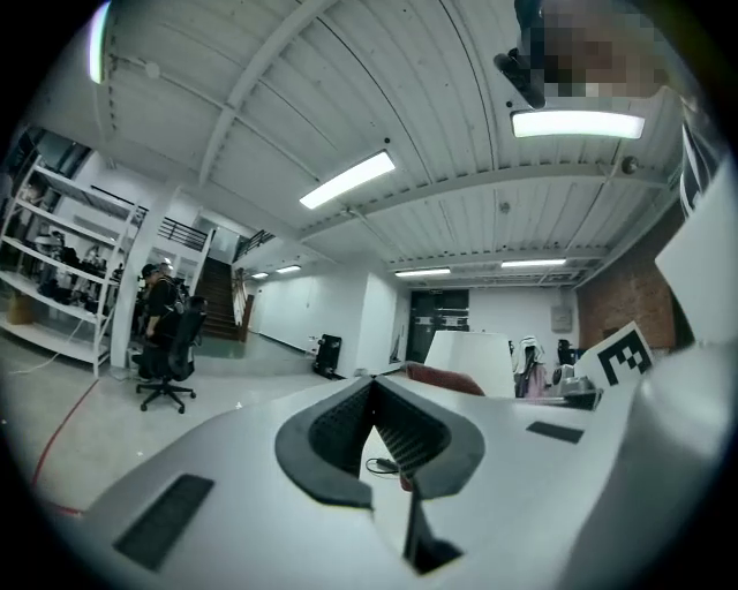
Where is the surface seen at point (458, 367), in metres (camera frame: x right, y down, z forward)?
(0.144, 0.122, 0.253)

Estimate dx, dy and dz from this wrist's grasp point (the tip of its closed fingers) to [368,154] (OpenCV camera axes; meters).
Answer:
(-0.022, -1.539, 1.485)

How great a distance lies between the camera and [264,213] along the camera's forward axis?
2696 millimetres

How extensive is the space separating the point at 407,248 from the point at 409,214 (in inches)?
40.72

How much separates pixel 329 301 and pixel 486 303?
4.141m

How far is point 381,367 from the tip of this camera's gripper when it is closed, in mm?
4266

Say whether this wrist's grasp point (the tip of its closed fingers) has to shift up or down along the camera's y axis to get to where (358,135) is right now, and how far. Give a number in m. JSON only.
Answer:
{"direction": "up", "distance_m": 1.611}

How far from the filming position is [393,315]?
450.6 centimetres

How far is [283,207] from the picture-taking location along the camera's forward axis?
102.83 inches

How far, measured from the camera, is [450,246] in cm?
313.6

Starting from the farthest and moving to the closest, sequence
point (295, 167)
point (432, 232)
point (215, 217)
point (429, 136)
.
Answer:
1. point (215, 217)
2. point (432, 232)
3. point (295, 167)
4. point (429, 136)

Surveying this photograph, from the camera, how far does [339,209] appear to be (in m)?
2.563

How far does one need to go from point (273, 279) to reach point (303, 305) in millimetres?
2166

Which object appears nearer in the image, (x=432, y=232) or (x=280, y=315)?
(x=432, y=232)

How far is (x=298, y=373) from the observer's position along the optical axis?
3203 mm

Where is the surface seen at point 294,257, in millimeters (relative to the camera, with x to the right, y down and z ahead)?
(-2037, -940, 4460)

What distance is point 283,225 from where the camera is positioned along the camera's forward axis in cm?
300.0

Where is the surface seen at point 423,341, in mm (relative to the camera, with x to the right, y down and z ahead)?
(1637, 1507, 5031)

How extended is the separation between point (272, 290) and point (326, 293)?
2.658m

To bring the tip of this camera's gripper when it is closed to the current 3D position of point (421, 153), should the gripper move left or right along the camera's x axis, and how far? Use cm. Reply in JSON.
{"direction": "right", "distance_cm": 53.0}

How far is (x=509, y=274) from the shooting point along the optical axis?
134.92 inches

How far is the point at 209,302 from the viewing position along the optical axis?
12.908 feet

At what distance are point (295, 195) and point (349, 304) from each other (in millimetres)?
2321

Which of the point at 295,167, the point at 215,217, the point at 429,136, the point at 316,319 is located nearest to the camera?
the point at 429,136

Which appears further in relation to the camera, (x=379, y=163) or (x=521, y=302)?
(x=521, y=302)

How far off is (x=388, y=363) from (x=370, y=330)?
124.1cm

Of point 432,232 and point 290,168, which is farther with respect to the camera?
point 432,232
